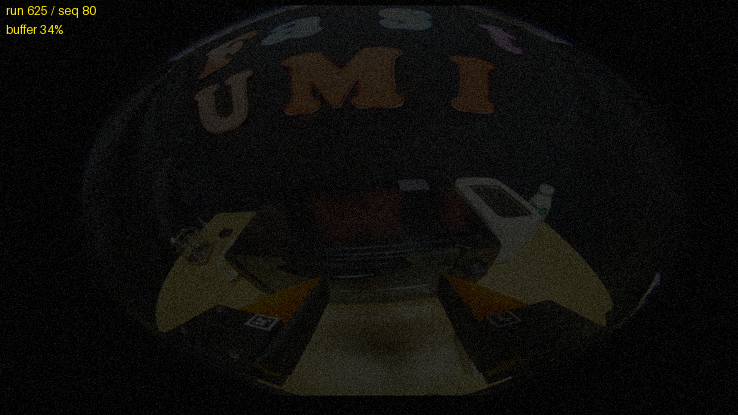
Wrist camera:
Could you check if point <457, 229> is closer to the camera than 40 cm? Yes
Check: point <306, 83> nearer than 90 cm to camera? Yes
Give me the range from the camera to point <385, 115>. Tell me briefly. Looks like 61.3 cm.
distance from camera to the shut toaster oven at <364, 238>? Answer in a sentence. It's 23.8 cm away.
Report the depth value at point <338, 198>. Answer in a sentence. It's roughly 34.0 cm from the lens.
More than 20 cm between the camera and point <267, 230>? Yes
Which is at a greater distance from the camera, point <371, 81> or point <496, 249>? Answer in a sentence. My answer is point <371, 81>.
